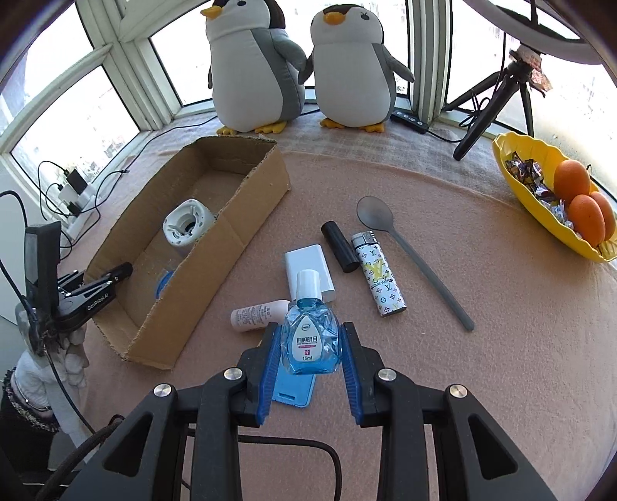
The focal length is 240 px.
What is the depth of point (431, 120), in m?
0.318
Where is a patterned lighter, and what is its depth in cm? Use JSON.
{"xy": [380, 279], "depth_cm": 19.5}
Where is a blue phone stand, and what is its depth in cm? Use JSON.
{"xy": [295, 387], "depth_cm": 17.1}
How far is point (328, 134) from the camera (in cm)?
33.1
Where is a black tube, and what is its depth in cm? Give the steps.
Position in the image: (339, 247)
Endpoints: (326, 221), (354, 271)
Size in the image = √((354 − 326)² + (271 − 221)²) = 57 px
Actual size ≈ 5.5 cm
Distance = focal length × actual size ÷ size in the image = 240 × 5.5 ÷ 57 = 23.2 cm
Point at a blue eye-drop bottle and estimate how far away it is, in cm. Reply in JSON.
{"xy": [311, 339], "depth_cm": 10.5}
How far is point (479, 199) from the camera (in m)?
0.227
